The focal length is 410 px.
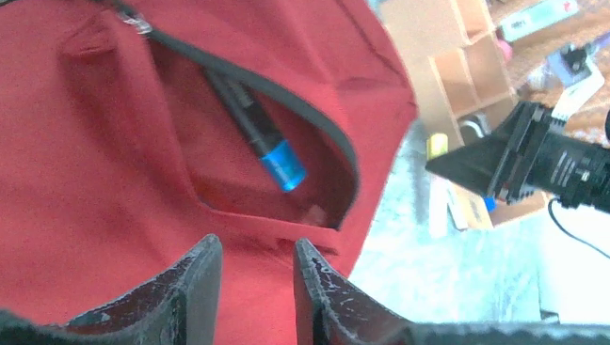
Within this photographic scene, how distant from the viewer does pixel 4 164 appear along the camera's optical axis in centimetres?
20.5

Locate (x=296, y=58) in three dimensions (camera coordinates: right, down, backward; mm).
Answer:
(-6, -64, -235)

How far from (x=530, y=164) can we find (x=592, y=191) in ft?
0.18

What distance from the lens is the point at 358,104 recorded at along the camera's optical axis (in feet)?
1.00

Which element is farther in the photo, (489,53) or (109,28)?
(489,53)

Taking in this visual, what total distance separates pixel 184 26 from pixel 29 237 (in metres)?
0.15

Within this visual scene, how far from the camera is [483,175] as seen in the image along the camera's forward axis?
0.43 metres

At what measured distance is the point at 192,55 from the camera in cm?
22.1

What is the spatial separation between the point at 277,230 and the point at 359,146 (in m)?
0.10

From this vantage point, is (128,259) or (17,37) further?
(128,259)

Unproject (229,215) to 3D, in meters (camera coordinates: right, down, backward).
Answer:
(-0.047, 0.027, -0.246)

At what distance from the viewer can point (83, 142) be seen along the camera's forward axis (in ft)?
0.77

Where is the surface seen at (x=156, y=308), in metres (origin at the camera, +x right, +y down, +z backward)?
(-0.029, 0.027, -0.077)

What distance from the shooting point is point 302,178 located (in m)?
0.30

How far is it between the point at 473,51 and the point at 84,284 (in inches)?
19.01

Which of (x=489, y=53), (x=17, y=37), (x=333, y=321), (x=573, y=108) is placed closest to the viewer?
(x=333, y=321)

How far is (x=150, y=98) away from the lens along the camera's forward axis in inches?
8.20

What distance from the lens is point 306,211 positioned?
0.31 metres

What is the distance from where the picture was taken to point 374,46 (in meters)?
0.39

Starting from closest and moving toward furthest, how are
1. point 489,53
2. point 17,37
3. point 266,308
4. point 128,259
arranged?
point 17,37
point 128,259
point 266,308
point 489,53

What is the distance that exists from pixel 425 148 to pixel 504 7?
277 mm

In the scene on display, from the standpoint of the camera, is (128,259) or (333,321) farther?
(128,259)

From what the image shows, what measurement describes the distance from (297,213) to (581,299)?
2.194ft
